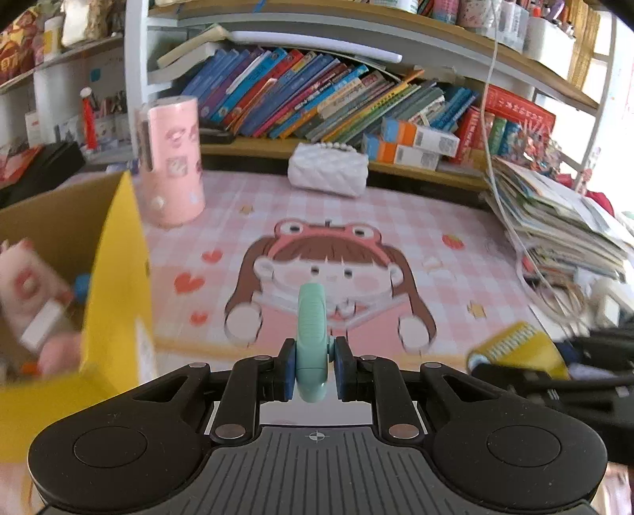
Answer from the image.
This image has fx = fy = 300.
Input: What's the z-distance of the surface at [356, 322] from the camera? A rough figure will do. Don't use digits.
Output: Two hundred seventy-four millimetres.
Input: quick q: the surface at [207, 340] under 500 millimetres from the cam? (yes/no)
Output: Yes.
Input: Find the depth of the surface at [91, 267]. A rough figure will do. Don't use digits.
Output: Two hundred fifty-four millimetres.
